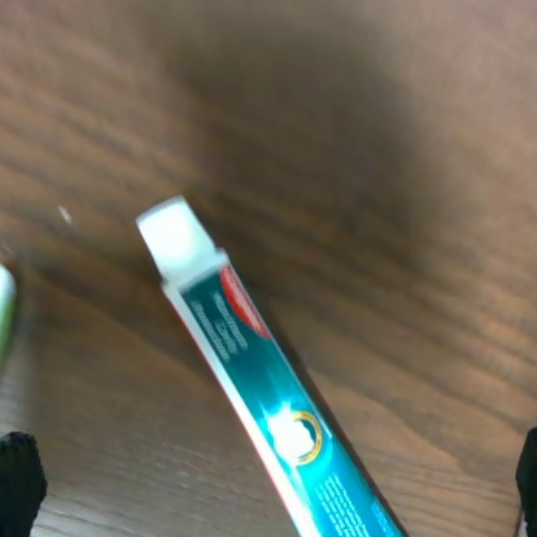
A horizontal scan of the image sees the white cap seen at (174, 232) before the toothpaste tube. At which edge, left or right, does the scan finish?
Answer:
Right.
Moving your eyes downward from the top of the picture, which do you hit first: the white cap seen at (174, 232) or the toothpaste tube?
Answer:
The white cap.
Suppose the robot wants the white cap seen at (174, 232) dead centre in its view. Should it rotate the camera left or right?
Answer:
Left.
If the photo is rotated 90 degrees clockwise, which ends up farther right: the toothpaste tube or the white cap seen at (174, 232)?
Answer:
The white cap.
